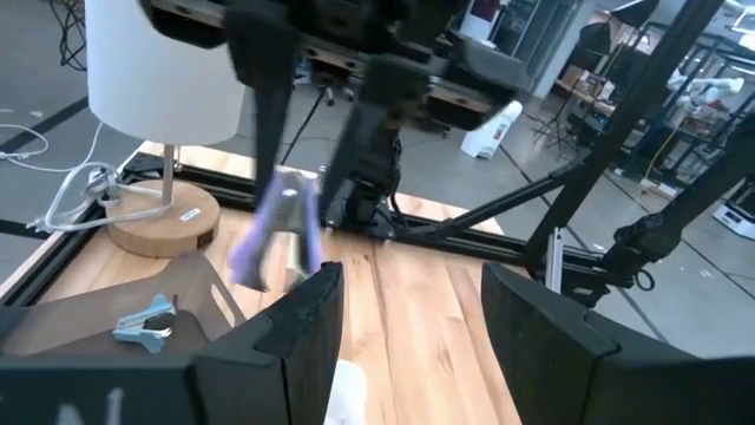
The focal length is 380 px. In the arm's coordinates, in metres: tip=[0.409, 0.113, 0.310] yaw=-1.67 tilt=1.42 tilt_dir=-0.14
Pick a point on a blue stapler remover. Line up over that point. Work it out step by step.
Blue stapler remover: at (148, 325)
Where the gripper would land: below the picture
Offset right in the picture ≈ -0.180 m
Offset up in the picture ≈ 0.201 m
Picture right, in the arm's axes = (cos(yaw), sin(yaw)) = (cos(-1.67), sin(-1.67)) = (-0.099, -0.995)
Picture up, in the arm's axes = (-sin(yaw), cos(yaw)) = (0.995, -0.099)
Move = offset right × picture right + offset up × picture up = -0.180 × (-0.099, -0.995) + 0.201 × (0.995, -0.099) = (0.218, 0.159) m
Goal = tip + move = (0.409, 0.113) + (0.218, 0.159) = (0.627, 0.272) m
Length of the move = √(0.218² + 0.159²) = 0.270 m
Lined up before moving (within 0.02 m)? 0.270 ≥ 0.02, so no
